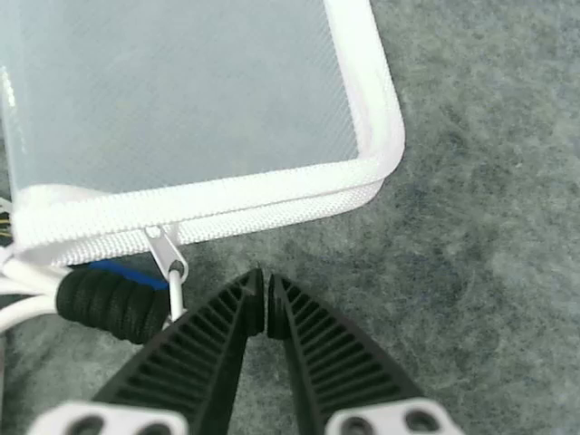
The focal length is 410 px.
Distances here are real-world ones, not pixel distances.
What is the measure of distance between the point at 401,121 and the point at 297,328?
0.278 ft

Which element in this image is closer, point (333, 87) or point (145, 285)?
point (145, 285)

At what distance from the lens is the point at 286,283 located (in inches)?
4.65

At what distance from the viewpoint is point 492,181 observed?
0.155m

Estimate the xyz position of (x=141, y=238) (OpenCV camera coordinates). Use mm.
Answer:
(-48, 6, 124)

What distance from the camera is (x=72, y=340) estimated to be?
13.1 centimetres

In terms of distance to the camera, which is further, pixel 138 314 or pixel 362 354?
pixel 138 314

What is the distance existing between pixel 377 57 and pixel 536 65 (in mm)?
73

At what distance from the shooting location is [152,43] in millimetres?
161

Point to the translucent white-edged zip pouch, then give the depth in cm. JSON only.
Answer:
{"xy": [273, 186], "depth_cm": 12.0}

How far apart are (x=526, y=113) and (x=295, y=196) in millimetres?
106

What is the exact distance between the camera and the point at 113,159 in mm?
148

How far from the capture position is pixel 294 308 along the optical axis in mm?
111

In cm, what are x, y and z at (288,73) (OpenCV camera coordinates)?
(-0.4, -5.7, 16.2)

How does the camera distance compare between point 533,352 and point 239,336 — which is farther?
point 533,352

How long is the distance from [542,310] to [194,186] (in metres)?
0.124

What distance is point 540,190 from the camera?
15.5 centimetres

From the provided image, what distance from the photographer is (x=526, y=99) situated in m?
0.166
